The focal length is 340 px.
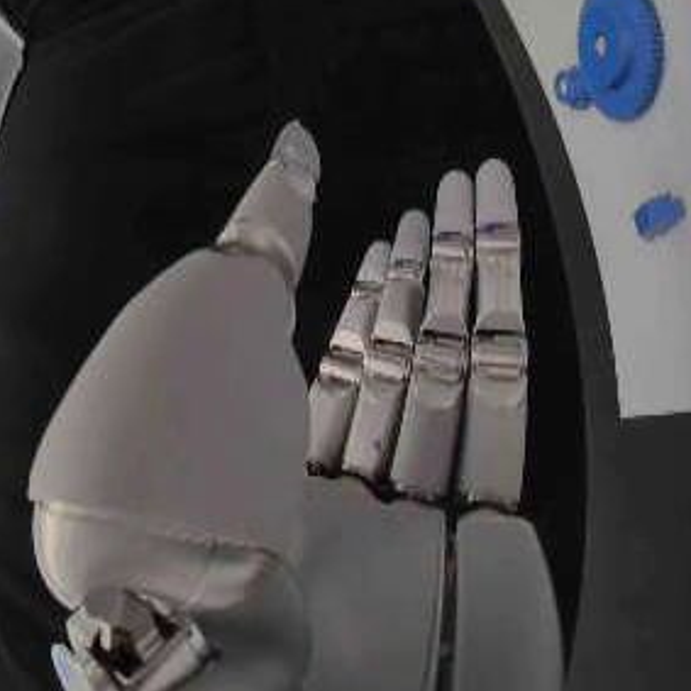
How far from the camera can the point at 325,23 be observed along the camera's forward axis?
66.4cm

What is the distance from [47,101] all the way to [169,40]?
1.960 ft

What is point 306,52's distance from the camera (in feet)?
2.17

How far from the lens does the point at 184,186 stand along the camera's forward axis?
65.5 centimetres

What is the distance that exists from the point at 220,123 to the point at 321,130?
9.85 inches

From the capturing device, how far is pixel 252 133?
653 millimetres

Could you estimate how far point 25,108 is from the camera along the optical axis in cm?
77.2

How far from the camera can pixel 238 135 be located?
2.155ft

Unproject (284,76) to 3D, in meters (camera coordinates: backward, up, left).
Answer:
(-0.659, 0.499, 0.124)

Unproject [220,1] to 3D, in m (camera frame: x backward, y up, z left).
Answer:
(-0.712, 0.814, 0.332)

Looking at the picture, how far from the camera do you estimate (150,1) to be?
75.1 cm

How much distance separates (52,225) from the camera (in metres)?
0.68

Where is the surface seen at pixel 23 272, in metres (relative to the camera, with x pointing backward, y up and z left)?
(-0.667, 0.141, 0.947)

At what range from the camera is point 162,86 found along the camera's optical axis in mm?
698

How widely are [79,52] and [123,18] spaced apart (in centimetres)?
22.5

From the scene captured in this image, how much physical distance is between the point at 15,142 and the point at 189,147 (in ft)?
3.05

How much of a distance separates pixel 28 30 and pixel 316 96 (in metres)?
1.57

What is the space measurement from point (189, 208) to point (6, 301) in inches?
27.71
